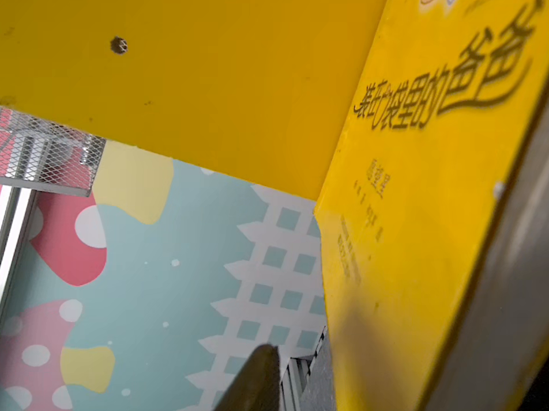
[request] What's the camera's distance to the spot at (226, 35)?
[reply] Roughly 16.5 centimetres from the viewpoint.
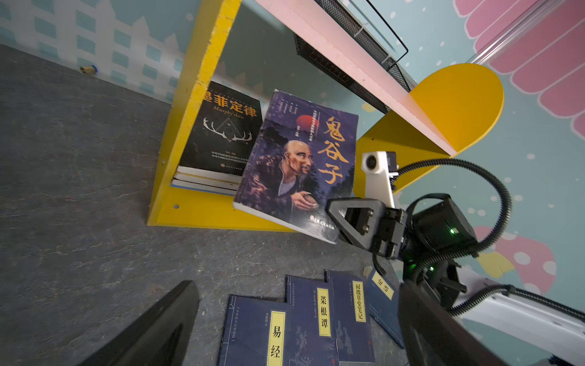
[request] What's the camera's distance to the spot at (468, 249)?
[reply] Roughly 26.6 centimetres from the viewpoint.
